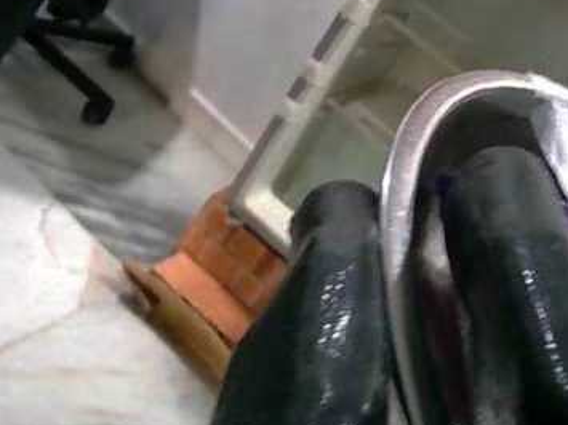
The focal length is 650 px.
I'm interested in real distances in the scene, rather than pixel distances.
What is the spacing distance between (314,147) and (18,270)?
1.692 ft

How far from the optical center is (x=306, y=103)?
1004mm

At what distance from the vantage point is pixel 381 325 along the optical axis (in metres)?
0.067

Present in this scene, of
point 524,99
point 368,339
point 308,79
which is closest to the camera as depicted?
point 368,339

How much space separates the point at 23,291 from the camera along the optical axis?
107.9 centimetres

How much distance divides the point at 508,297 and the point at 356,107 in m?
1.007

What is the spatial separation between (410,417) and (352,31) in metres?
0.915

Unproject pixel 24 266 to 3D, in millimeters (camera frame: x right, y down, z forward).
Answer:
(-417, 85, 1116)

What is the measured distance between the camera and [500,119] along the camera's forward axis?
134mm

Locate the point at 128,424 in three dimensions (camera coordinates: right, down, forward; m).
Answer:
(-0.224, 0.309, 1.000)

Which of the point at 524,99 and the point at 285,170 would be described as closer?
the point at 524,99

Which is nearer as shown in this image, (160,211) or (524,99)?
(524,99)

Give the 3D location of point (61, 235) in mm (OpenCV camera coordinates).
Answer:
(-389, 39, 1202)

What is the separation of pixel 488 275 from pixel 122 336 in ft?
3.577

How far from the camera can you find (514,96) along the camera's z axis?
0.433 ft

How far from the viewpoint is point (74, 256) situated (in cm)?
117.9

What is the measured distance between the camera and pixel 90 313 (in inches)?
43.56

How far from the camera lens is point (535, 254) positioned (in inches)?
2.66

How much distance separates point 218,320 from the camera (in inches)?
44.96

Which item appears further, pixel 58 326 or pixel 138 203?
pixel 138 203

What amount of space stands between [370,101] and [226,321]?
0.453 metres

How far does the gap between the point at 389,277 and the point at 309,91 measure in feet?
3.041

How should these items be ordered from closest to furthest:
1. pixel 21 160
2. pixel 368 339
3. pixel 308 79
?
pixel 368 339
pixel 308 79
pixel 21 160
